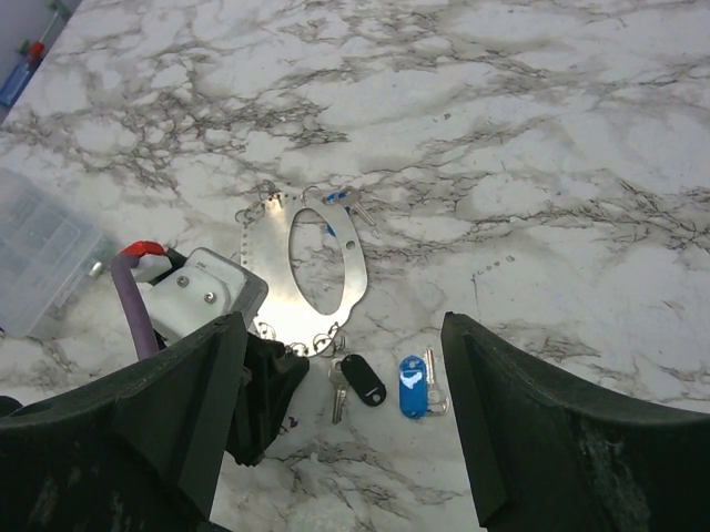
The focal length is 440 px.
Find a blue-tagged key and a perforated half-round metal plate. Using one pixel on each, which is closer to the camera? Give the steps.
Blue-tagged key: at (413, 368), depth ≈ 35.5 cm
Perforated half-round metal plate: at (286, 318), depth ≈ 40.3 cm
Compare the depths: 35.5 < 40.3
Closer to the camera: blue-tagged key
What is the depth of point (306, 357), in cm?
37.9
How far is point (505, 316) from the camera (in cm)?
35.5
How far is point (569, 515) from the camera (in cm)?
6.6
